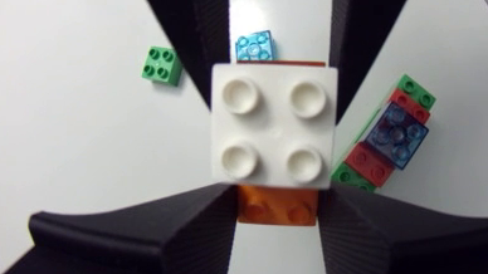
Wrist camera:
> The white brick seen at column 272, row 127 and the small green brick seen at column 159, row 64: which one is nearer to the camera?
The white brick
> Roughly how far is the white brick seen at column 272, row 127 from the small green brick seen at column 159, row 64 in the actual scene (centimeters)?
20.8cm
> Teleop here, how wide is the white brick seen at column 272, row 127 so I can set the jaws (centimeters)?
3.1cm
